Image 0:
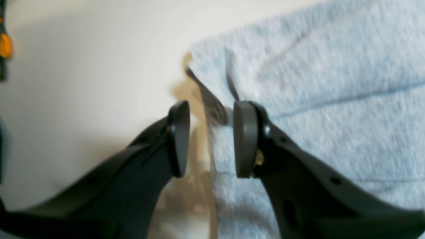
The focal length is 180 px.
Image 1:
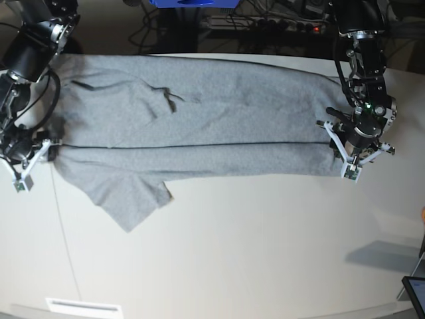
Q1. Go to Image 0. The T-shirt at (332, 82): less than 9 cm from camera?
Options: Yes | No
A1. No

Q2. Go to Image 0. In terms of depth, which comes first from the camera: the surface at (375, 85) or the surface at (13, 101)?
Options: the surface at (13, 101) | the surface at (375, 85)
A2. the surface at (375, 85)

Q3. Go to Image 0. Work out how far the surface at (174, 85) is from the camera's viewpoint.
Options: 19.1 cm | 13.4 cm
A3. 19.1 cm

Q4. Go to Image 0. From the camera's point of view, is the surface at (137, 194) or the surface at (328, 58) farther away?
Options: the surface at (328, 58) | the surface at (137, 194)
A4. the surface at (328, 58)

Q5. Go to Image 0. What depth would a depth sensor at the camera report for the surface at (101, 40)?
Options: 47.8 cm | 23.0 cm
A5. 23.0 cm

